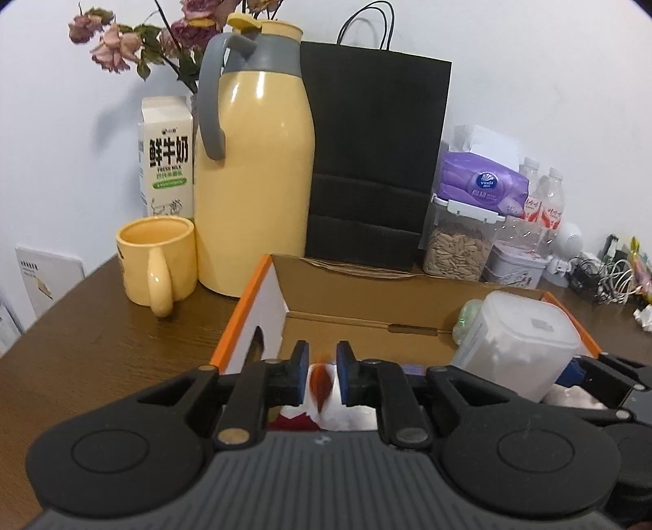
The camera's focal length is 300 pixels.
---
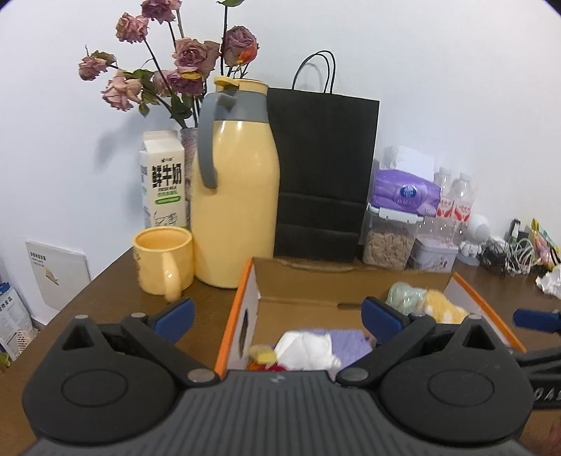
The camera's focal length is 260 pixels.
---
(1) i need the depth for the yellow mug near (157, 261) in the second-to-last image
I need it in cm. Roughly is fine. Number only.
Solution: 26
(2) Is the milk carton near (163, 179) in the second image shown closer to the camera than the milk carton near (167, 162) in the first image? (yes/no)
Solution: no
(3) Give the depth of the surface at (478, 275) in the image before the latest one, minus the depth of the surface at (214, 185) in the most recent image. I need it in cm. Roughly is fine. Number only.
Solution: 11
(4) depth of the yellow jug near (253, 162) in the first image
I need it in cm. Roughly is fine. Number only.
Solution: 28
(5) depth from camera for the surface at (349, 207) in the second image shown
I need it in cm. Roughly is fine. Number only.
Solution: 49
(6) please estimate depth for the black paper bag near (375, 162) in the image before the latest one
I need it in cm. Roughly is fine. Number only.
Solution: 40
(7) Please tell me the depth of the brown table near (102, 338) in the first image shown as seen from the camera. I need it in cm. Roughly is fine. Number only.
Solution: 24
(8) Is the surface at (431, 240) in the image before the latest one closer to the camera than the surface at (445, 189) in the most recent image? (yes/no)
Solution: yes
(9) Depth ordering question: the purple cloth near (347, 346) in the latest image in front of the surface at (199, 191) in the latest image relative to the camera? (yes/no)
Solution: yes
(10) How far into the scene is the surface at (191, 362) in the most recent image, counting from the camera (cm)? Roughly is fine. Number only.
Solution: 6
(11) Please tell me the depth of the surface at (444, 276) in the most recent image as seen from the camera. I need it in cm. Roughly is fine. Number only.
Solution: 35
